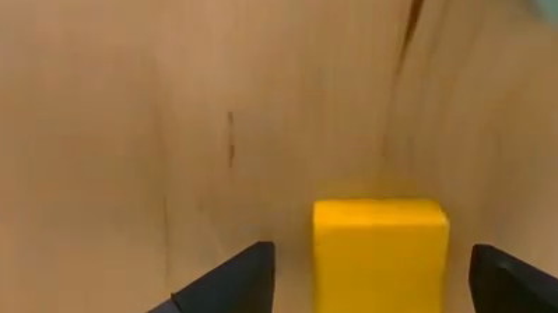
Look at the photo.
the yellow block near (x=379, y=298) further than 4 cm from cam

yes

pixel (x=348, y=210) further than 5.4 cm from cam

yes

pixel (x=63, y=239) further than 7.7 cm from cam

yes

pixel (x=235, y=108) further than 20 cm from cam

no

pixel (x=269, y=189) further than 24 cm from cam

no

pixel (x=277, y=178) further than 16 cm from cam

no

